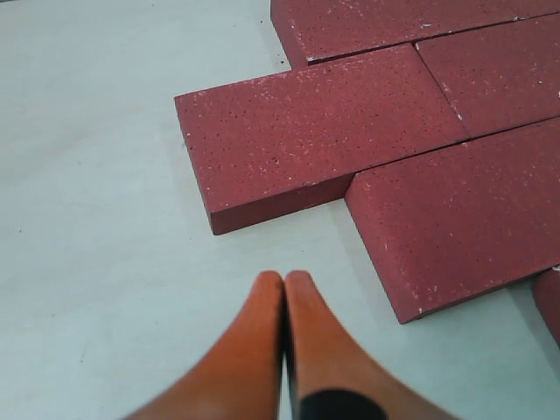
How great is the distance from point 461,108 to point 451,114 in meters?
0.013

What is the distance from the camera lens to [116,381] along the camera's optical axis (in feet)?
1.054

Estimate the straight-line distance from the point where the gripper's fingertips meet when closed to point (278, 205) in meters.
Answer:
0.247

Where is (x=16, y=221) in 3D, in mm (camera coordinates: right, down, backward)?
(-225, 27, -373)

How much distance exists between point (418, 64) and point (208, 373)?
0.413 metres

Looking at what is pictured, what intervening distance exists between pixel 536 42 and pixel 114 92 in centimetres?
43.9

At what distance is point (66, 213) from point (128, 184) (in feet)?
0.184

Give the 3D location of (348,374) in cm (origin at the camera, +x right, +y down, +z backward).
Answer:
(1.1, 2.9, -6.9)

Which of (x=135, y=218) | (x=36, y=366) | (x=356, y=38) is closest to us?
(x=36, y=366)

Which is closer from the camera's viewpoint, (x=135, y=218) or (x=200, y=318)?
(x=200, y=318)

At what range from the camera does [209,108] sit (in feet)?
1.254

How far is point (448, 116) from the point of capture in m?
0.395

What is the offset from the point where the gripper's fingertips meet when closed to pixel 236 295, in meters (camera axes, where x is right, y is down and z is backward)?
(-0.036, 0.055, -0.237)

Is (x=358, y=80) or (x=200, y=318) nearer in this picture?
(x=200, y=318)

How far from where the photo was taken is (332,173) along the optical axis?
14.14 inches

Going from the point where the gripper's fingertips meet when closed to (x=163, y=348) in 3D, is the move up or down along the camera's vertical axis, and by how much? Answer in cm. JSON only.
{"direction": "down", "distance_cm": 9.0}

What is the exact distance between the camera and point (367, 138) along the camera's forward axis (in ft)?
1.243

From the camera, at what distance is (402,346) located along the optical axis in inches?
13.67

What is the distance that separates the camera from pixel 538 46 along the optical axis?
44.8 centimetres

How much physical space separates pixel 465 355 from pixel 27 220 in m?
0.381

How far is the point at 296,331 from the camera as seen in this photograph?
0.085 meters

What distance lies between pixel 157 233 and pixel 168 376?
0.117 metres

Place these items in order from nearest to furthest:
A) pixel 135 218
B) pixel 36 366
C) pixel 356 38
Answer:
pixel 36 366 → pixel 135 218 → pixel 356 38

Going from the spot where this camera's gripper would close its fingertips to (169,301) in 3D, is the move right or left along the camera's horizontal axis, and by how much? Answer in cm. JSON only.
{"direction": "left", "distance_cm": 9.0}

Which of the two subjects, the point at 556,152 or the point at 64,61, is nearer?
the point at 556,152

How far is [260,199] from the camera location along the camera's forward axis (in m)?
0.345

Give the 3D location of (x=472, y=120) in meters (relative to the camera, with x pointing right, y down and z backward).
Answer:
(0.177, -0.064, -0.395)
